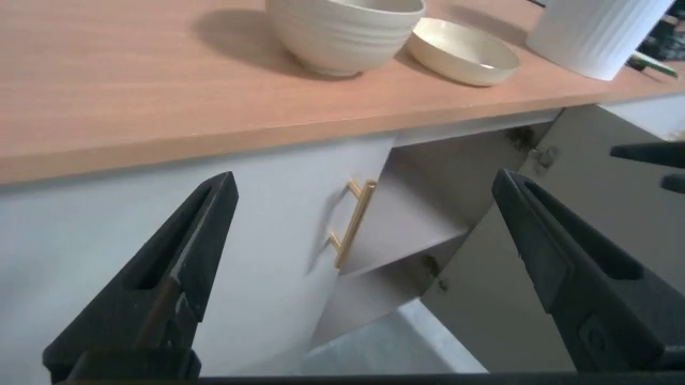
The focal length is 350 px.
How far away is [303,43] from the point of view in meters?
0.263

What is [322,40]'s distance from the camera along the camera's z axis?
0.845 feet

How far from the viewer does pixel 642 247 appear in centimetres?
53.8
